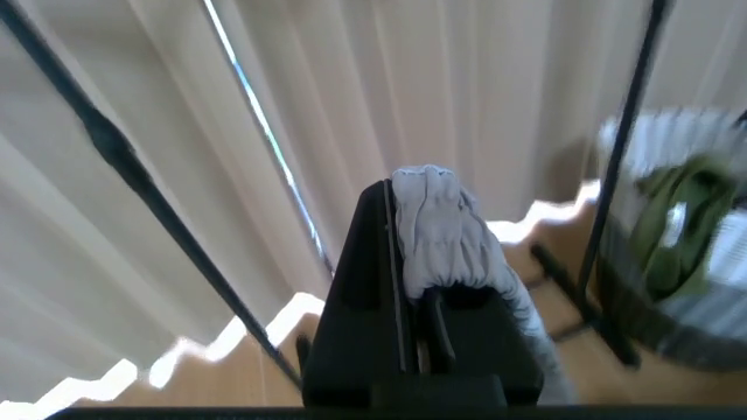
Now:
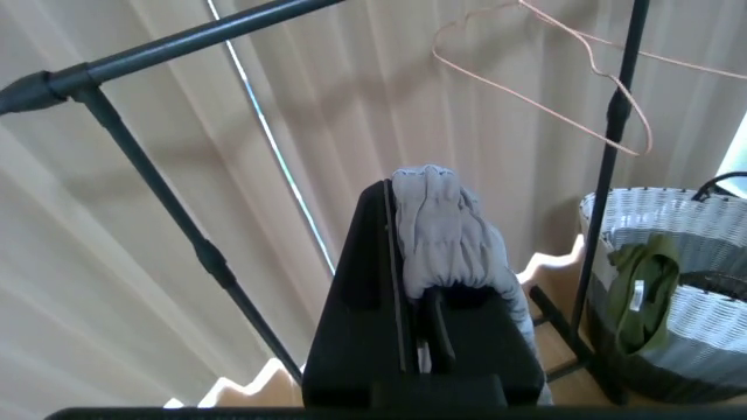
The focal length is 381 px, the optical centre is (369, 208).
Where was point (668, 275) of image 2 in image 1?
[718, 198]
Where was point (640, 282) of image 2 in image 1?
[681, 206]
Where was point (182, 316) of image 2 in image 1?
[123, 261]
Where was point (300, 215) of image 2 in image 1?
[260, 133]
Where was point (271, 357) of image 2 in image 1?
[233, 315]
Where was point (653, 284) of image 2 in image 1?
[697, 208]
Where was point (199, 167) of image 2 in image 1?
[126, 58]
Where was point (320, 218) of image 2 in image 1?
[285, 140]
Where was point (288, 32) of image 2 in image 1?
out of view
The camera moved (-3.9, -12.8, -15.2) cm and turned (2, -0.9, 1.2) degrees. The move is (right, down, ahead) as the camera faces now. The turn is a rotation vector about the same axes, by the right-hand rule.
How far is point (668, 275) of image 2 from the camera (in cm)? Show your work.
Same point in image 1: (718, 198)
Lens distortion: small
Corrected for the turn = (718, 198) rotated by (-2, 0.9, -1.2) degrees = (729, 204)
Disparity in y = 204 - 275 = -71 px
Pixels from centre = 204 - 208 = -4 px
Depth = (focal length * move down - pixels from centre * move ahead) / disparity = (381 * (-12.8) - (-4) * (-15.2)) / (-71) = (-4876.8 - 60.8) / (-71) = -4937.6 / (-71) = 69.5 cm
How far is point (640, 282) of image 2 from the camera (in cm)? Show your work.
Same point in image 1: (681, 206)
Lens distortion: small
Corrected for the turn = (681, 206) rotated by (-2, 0.9, -1.2) degrees = (691, 213)
Disparity in y = 213 - 282 = -69 px
Pixels from centre = 213 - 208 = 5 px
Depth = (focal length * move down - pixels from centre * move ahead) / disparity = (381 * (-12.8) - 5 * (-15.2)) / (-69) = (-4876.8 - (-76)) / (-69) = -4800.8 / (-69) = 69.6 cm
